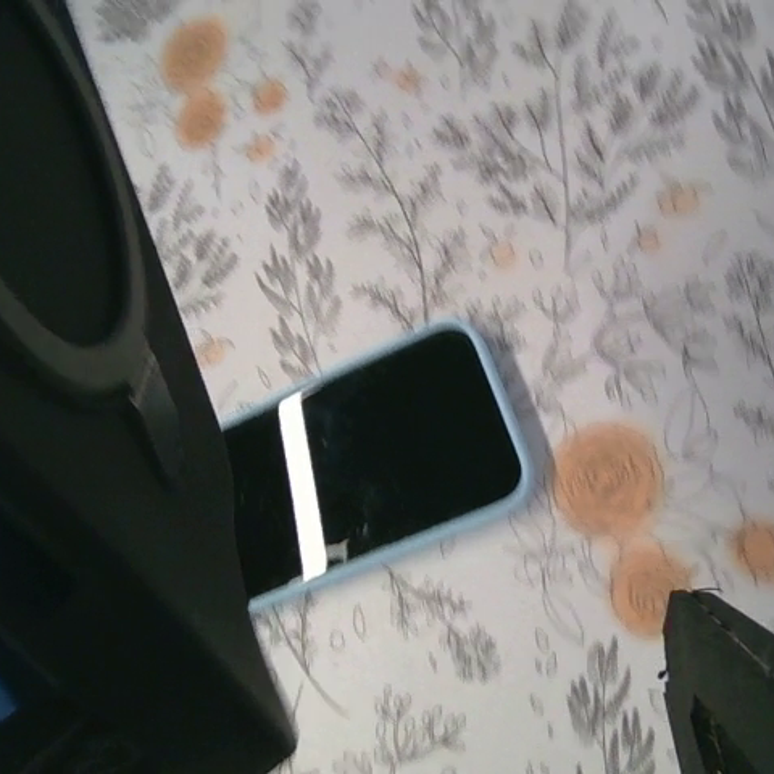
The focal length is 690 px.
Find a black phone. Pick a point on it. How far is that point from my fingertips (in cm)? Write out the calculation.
Where the fingertips would meet: at (444, 639), depth: about 9.5 cm
Black phone: at (378, 458), depth: about 25.8 cm
Ahead = object depth - fingertip depth = 25.8 - 9.5 = 16.3 cm
Right of the fingertips: about -2.1 cm
Down from the fingertips: about -1.0 cm
Total distance = sqrt(ahead^2 + right^2 + down^2) = sqrt(16.3^2 + (-2.1)^2 + (-1.0)^2) = 16.5 cm
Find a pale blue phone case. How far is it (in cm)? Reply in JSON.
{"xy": [491, 511], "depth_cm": 24.1}
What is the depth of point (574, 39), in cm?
28.2
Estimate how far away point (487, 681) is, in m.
0.240
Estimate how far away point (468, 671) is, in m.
0.243
